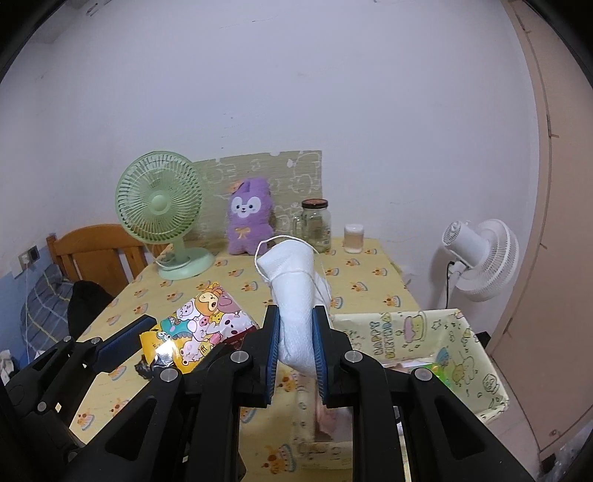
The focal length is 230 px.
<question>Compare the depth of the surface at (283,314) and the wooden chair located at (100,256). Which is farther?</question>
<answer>wooden chair located at (100,256)</answer>
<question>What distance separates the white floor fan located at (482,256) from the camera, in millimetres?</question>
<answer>532</answer>
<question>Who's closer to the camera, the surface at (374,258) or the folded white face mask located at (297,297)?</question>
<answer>folded white face mask located at (297,297)</answer>
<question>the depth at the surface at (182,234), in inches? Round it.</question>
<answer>20</answer>
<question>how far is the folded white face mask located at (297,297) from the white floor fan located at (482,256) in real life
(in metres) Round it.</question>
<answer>0.71</answer>
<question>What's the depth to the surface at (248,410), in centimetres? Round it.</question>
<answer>23</answer>
